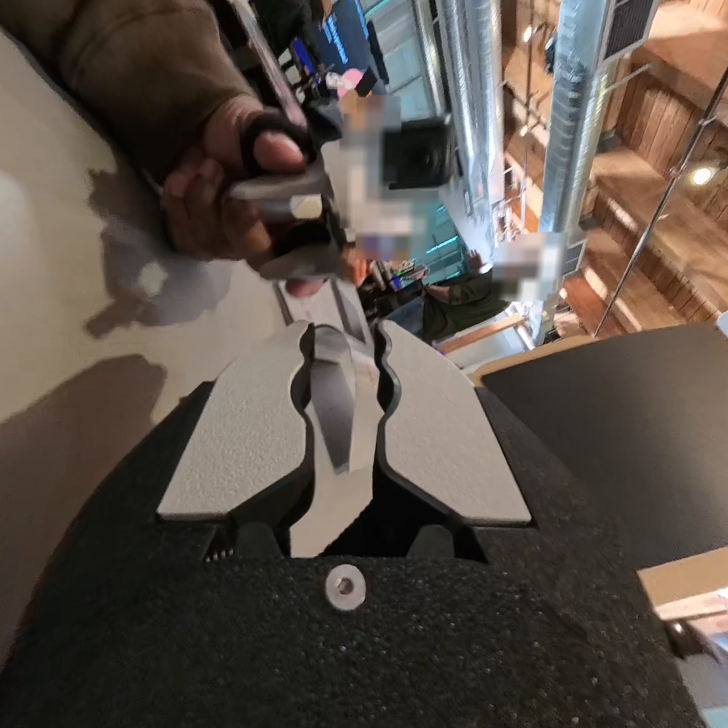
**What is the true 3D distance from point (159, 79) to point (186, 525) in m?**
0.24 m

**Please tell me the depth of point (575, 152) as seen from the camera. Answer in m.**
3.00 m

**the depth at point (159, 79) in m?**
0.18 m

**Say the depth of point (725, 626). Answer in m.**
4.56 m

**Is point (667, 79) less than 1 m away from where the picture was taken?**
No

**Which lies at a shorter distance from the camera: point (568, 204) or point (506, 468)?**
Point (506, 468)

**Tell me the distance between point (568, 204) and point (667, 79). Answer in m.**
1.17 m

